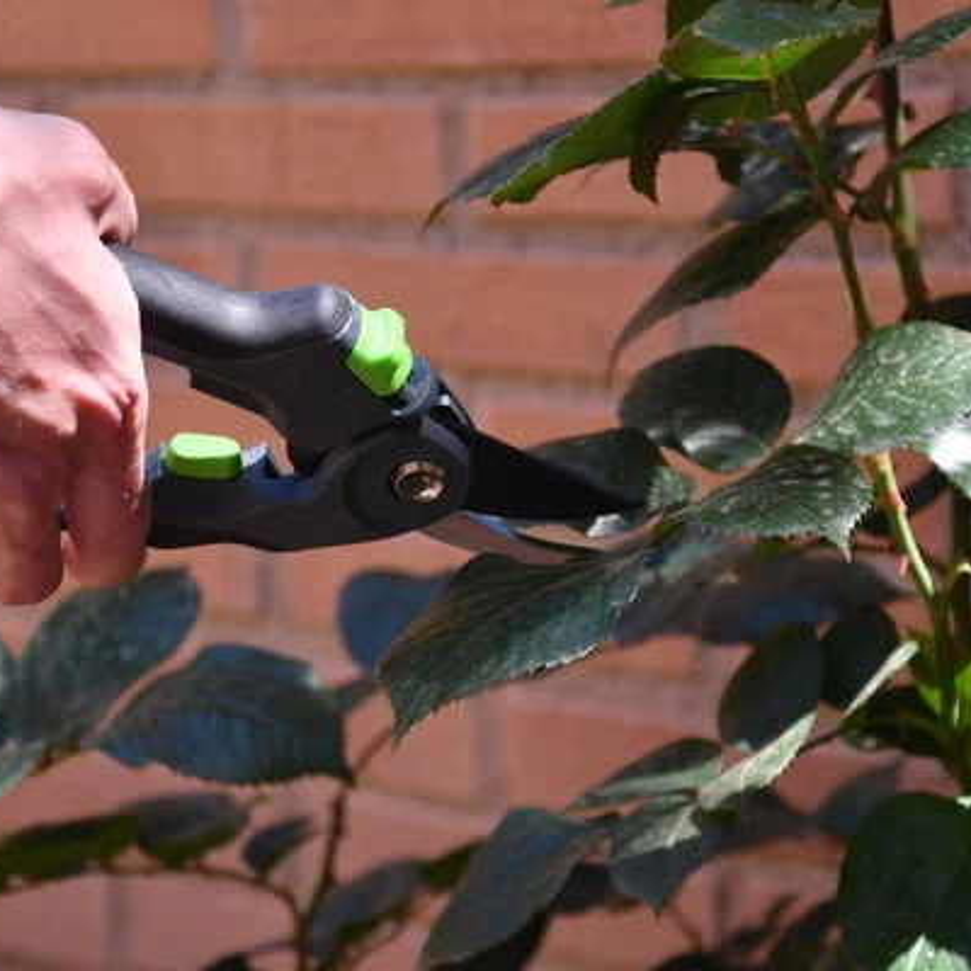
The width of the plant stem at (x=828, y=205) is 0.4 cm.
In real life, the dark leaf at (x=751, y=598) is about 7.8 cm long.
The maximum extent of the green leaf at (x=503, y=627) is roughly 6.3 cm.
